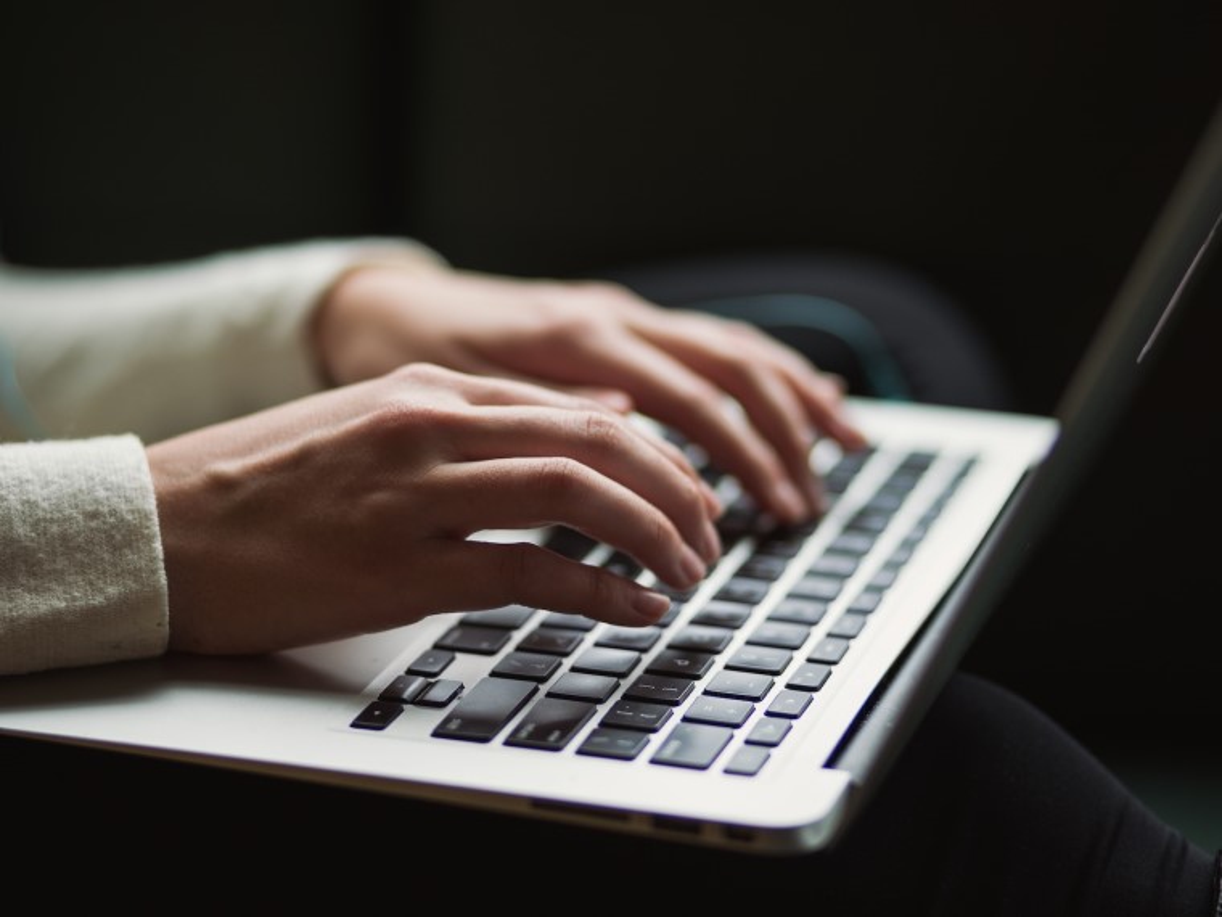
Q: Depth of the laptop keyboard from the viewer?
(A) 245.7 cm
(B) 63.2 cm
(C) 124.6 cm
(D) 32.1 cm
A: (B) 63.2 cm
